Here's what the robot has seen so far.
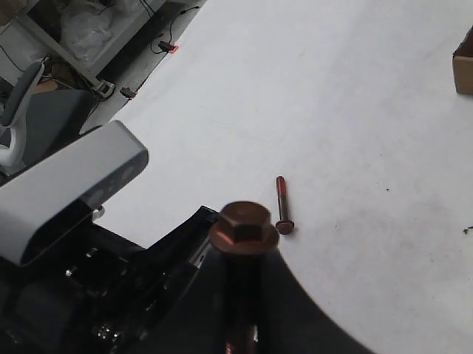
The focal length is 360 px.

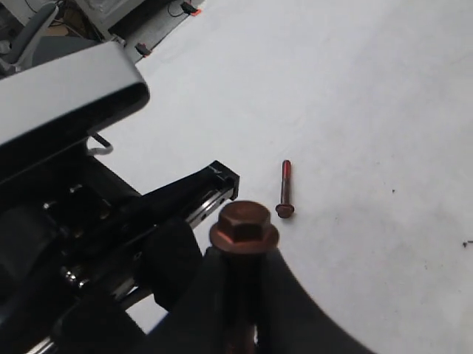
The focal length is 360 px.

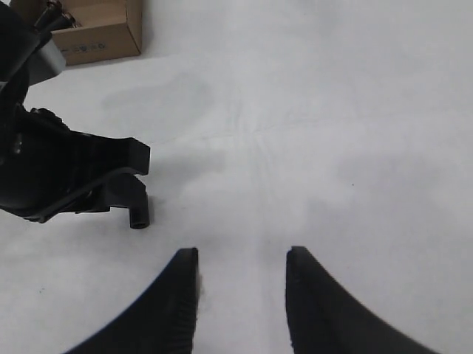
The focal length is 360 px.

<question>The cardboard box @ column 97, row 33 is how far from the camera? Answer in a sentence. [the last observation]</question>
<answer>The range from the camera to the cardboard box @ column 97, row 33 is 40.6 cm.</answer>
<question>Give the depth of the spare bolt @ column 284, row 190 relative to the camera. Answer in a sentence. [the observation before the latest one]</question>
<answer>Relative to the camera, the spare bolt @ column 284, row 190 sits at a depth of 40.7 cm.</answer>
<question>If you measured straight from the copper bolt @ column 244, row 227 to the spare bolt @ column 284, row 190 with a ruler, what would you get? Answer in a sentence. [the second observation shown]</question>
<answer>distance from the copper bolt @ column 244, row 227 to the spare bolt @ column 284, row 190 is roughly 31.6 cm</answer>
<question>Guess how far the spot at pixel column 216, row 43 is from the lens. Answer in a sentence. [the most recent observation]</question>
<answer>The distance between the lens and the spot at pixel column 216, row 43 is 44.3 cm.</answer>
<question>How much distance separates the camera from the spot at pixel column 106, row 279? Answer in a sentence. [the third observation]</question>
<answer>The distance between the lens and the spot at pixel column 106, row 279 is 32.6 cm.</answer>
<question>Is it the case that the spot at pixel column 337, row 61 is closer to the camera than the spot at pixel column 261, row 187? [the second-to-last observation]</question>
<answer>no</answer>
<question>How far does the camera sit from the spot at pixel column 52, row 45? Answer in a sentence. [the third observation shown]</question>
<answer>The spot at pixel column 52, row 45 appears at a camera distance of 22.8 cm.</answer>
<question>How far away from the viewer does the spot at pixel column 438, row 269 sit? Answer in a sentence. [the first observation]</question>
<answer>The depth of the spot at pixel column 438, row 269 is 31.0 cm.</answer>
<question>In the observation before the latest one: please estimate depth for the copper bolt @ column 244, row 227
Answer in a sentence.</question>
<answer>The copper bolt @ column 244, row 227 is at a depth of 9.6 cm.</answer>
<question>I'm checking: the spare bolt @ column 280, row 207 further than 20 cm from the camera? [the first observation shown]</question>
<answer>yes</answer>
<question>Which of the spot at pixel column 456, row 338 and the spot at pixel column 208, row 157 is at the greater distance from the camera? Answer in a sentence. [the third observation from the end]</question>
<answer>Of the spot at pixel column 456, row 338 and the spot at pixel column 208, row 157, the more distant from the viewpoint is the spot at pixel column 208, row 157.</answer>
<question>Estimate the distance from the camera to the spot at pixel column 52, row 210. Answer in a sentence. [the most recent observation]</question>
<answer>The spot at pixel column 52, row 210 is at a depth of 21.4 cm.</answer>
